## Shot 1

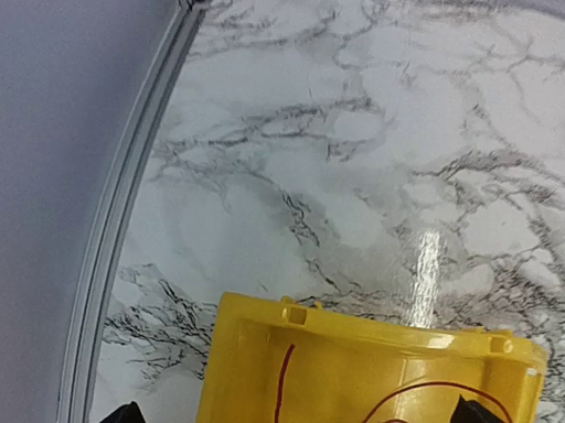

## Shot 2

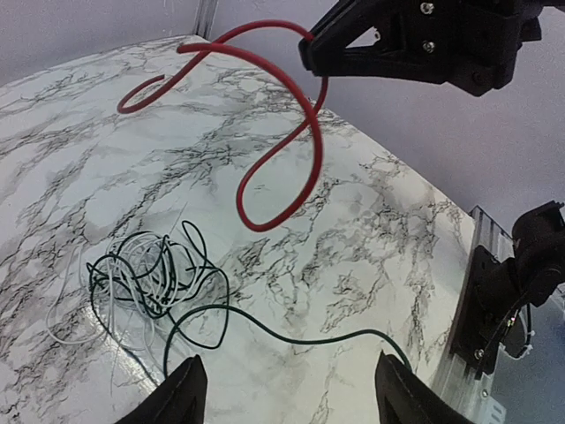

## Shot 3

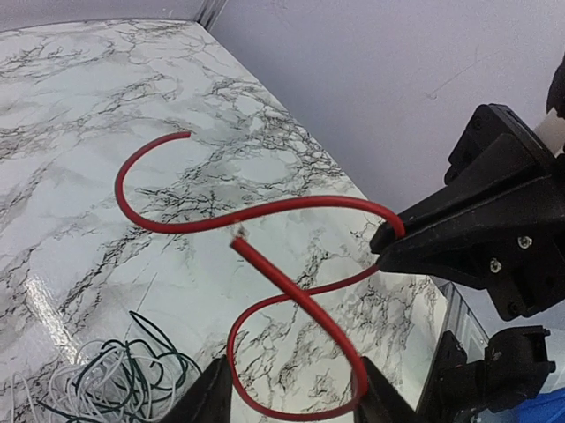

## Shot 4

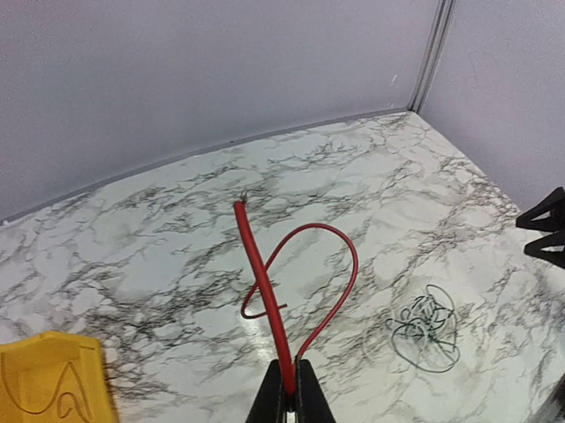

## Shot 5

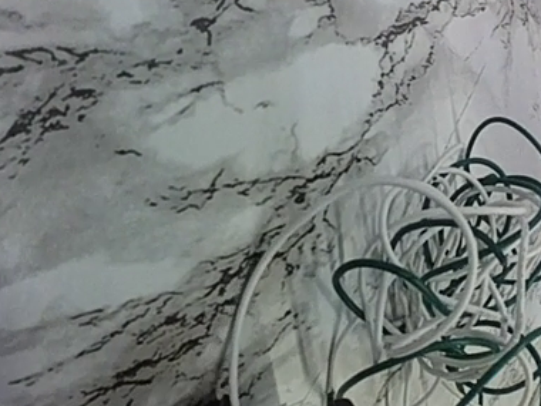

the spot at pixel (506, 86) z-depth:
20.3 centimeters
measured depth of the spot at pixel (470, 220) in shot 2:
42.7 centimeters
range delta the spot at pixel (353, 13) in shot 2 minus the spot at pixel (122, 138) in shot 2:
-19.9 centimeters
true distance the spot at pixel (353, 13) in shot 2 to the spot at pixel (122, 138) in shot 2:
29.9 centimeters
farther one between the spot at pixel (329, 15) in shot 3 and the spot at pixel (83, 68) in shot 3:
The spot at pixel (329, 15) in shot 3
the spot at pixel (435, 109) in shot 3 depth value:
38.7 centimeters
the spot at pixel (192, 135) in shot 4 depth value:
56.5 centimeters
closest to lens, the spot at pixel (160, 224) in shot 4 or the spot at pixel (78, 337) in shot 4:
The spot at pixel (78, 337) in shot 4
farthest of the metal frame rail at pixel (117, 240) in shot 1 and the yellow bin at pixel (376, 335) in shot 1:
The metal frame rail
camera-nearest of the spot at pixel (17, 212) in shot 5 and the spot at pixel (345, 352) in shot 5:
The spot at pixel (17, 212) in shot 5
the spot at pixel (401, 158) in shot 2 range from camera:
50.6 centimeters
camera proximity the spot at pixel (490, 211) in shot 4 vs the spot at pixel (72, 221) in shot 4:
The spot at pixel (72, 221) in shot 4
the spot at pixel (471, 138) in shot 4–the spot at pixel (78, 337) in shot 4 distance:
89.5 centimeters
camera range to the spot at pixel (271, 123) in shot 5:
10.3 centimeters
